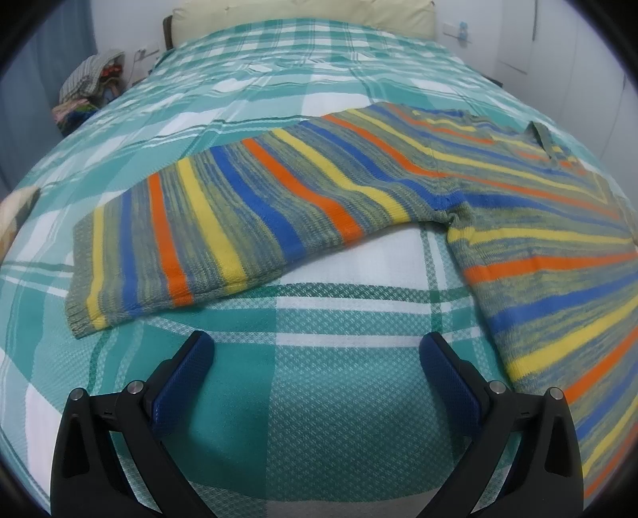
camera range to pixel <515, 264> = 10.1cm.
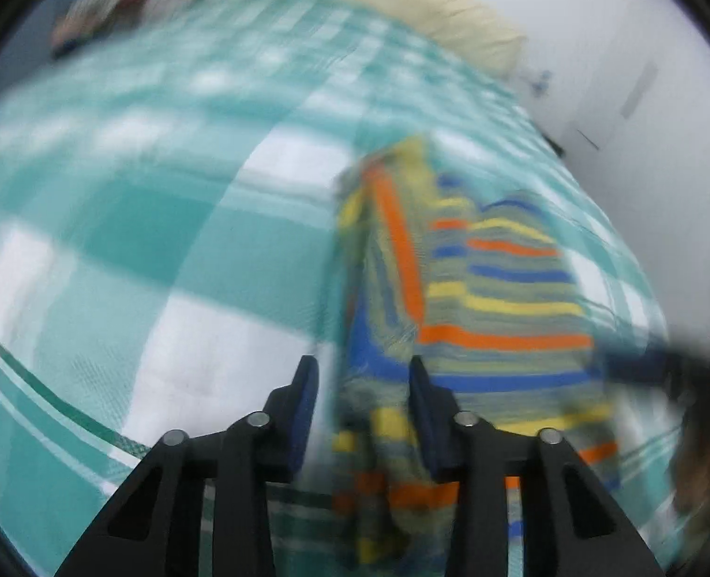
camera range to pixel <219, 209> = 15.0cm.
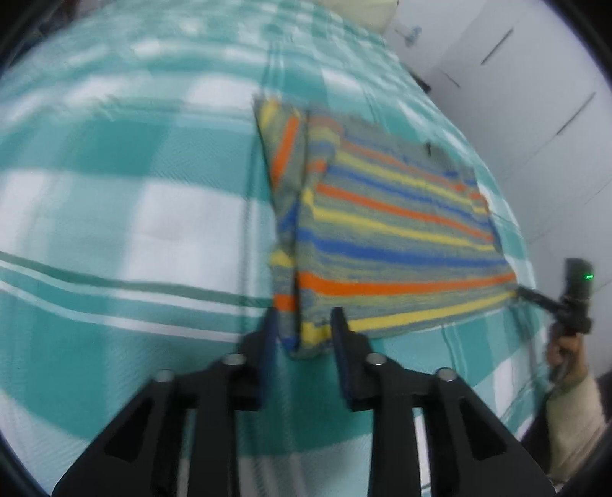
camera range to pixel <435, 342> = 16.8cm.
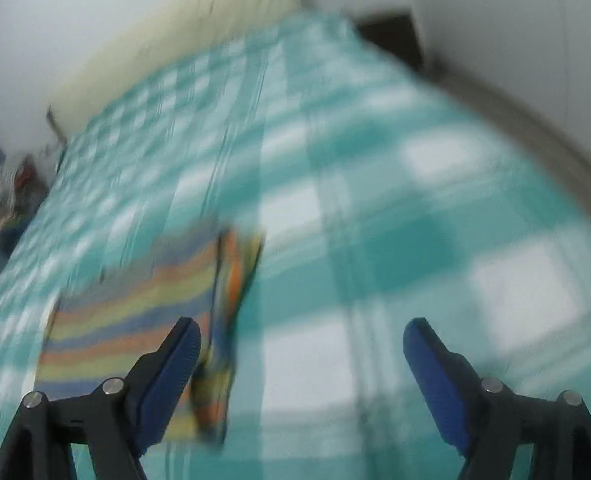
camera range to pixel <79, 168> = 126.6cm.
